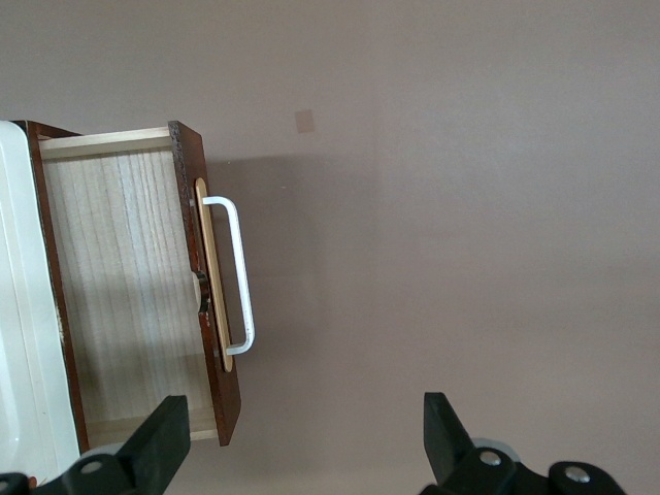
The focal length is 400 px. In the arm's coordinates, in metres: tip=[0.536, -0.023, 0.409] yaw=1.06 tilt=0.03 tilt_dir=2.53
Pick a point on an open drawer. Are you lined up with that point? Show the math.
Open drawer: pixel (124, 299)
Spot straight below the gripper: (321, 251)
Gap right in the image ~ -0.212 m
Gap up in the image ~ -0.033 m
Image right, in the arm's axes = (cos(yaw), sin(yaw)) = (cos(1.06), sin(1.06)) = (0.489, 0.872)
Image up, in the arm's axes = (-sin(yaw), cos(yaw)) = (-0.872, 0.489)
Move = gap right * image right + gap up * image up = -0.212 * (0.489, 0.872) + (-0.033) * (-0.872, 0.489) = (-0.075, -0.201) m
Goal = tip + move = (0.536, -0.023) + (-0.075, -0.201) = (0.461, -0.224) m
Distance to move = sqrt((-0.075)**2 + (-0.201)**2) = 0.215 m
Lined up (within 0.02 m)? 0.215 >= 0.02, so no
